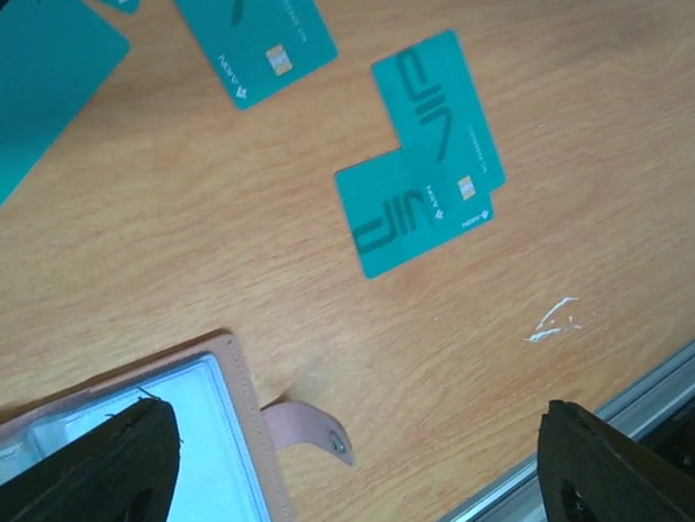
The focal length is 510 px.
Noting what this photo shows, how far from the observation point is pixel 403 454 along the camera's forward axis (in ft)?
0.894

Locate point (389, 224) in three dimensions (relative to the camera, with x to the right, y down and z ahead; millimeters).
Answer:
(20, -18, 248)

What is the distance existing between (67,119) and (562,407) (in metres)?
0.181

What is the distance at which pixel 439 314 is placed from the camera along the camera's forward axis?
0.887 ft

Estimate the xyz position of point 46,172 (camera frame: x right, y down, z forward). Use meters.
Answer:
(-0.106, -0.031, 0.180)

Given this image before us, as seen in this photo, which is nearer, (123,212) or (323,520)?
(123,212)

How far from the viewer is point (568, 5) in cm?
28.3

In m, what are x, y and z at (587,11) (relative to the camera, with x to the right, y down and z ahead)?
(0.139, -0.145, 0.290)

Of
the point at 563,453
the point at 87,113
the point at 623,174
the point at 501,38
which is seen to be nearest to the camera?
the point at 563,453

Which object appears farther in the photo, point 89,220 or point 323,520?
point 323,520

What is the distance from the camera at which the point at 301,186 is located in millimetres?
225

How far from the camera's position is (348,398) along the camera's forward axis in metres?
0.252

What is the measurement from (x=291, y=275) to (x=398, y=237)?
0.058 m

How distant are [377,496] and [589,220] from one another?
206mm

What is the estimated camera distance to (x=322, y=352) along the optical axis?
0.241 m

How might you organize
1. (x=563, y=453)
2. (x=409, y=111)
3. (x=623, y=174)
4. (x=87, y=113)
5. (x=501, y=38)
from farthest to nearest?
(x=623, y=174), (x=501, y=38), (x=409, y=111), (x=87, y=113), (x=563, y=453)

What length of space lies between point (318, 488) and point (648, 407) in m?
0.262

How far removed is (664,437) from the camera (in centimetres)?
37.0

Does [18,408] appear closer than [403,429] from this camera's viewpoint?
Yes

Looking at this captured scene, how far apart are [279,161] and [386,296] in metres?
0.085

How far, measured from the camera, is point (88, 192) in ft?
0.615

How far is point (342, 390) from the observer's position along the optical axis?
0.817 feet

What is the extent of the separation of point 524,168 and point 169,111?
0.189 metres
